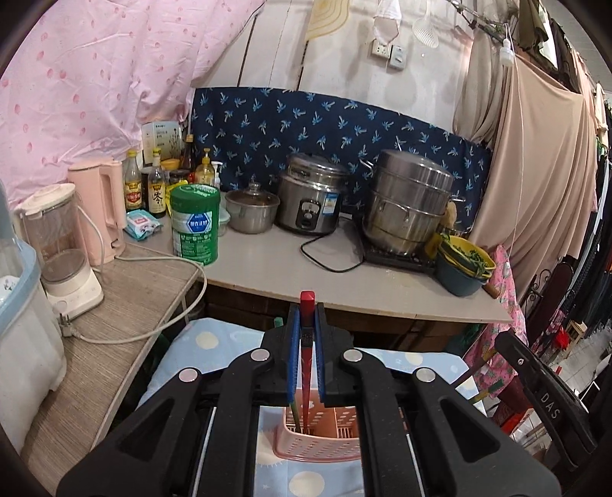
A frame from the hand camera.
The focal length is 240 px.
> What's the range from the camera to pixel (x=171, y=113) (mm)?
770 mm.
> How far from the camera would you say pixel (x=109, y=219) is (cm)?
40.0 cm.
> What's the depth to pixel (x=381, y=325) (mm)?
727 mm.
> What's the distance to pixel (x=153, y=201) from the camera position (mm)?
695 mm.
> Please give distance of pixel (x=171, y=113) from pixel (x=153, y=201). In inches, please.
16.7 in.
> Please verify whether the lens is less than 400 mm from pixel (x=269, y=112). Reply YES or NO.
NO.
